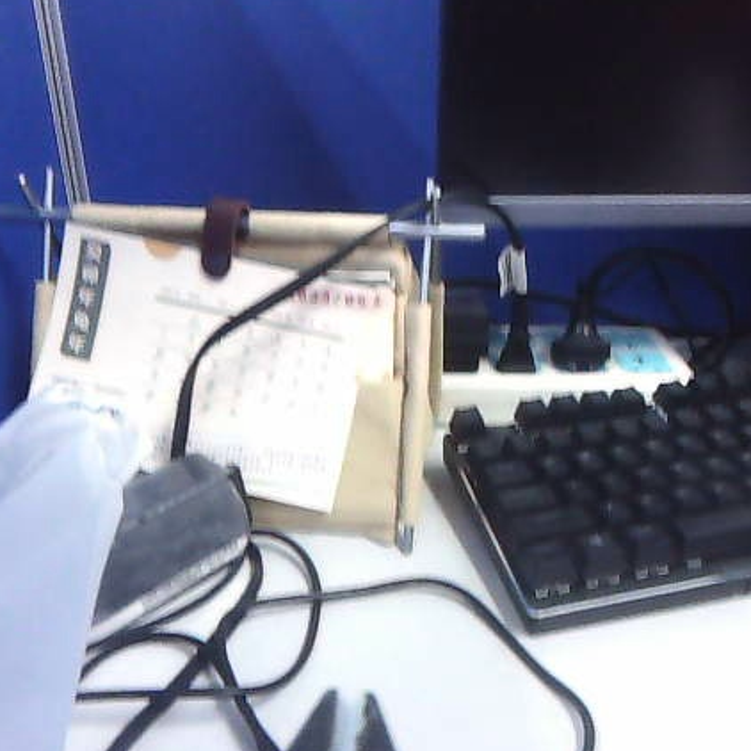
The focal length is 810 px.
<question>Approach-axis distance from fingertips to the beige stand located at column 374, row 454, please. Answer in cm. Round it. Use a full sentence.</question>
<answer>Moving straight along its axis, the tool tip reaches the level of the beige stand located at column 374, row 454 after 25cm.</answer>
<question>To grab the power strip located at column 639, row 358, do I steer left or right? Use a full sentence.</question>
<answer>The power strip located at column 639, row 358 is positioned to the gripper's right.</answer>
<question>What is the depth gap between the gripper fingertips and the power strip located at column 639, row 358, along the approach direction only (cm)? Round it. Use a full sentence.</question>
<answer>Projected onto the approach axis, the distance from the fingertips to the power strip located at column 639, row 358 comes to 39cm.</answer>
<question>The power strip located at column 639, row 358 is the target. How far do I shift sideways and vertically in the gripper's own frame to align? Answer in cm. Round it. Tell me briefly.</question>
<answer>Go 14cm to the right and 16cm down.</answer>
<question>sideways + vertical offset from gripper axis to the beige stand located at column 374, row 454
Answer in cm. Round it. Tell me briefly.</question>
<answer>Shift 2cm to the left and 13cm down.</answer>
